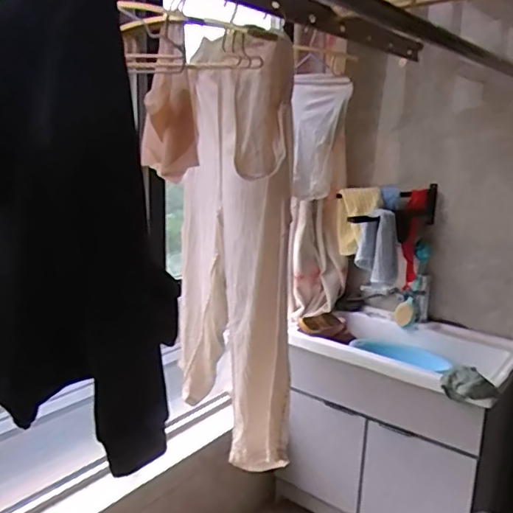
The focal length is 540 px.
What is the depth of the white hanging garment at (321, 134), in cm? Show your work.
Edge pixels: (325, 74), (308, 200)
True size ≈ 32.9 cm
Size in the image = √((325 - 308)² + (200 - 74)²) = 127 px
Depth = focal length × true size / size in the image = 540 × 32.9 / 127 = 139.9 cm
